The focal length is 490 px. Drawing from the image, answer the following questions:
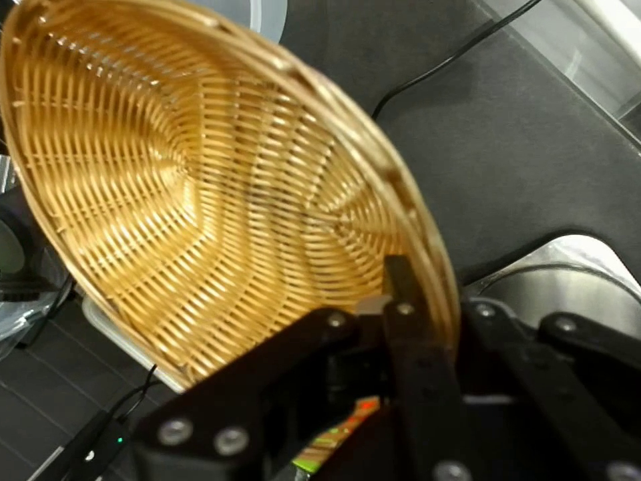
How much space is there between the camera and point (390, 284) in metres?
0.150

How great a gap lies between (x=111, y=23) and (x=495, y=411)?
17.0 centimetres

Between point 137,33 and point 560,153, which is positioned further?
point 560,153

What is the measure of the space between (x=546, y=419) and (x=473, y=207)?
36.2 cm

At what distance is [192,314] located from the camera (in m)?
0.226

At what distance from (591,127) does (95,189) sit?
0.342 meters

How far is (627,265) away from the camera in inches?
15.98

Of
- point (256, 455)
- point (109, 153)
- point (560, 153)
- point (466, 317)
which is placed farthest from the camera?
point (560, 153)

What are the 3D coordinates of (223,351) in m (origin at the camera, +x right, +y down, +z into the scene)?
(-0.044, 0.050, 0.222)

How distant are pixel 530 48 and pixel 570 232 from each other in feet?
0.511

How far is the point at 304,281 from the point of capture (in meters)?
0.225

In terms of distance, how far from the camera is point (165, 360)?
21.4 centimetres

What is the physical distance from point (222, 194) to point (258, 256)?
3.3 centimetres

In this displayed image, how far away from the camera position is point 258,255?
0.760ft

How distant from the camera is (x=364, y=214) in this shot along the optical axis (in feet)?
0.633

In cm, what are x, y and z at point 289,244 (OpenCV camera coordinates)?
(-1.4, 0.2, 22.2)

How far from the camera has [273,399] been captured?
3.78 inches

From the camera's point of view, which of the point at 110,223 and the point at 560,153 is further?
the point at 560,153

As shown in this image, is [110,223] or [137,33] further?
[110,223]

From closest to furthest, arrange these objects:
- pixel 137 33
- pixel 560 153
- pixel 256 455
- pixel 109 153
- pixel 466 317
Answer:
pixel 256 455 → pixel 466 317 → pixel 137 33 → pixel 109 153 → pixel 560 153

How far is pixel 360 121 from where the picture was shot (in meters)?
0.118

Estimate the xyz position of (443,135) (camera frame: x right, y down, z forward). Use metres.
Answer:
(0.102, -0.087, 0.403)

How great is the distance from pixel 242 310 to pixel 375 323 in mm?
113
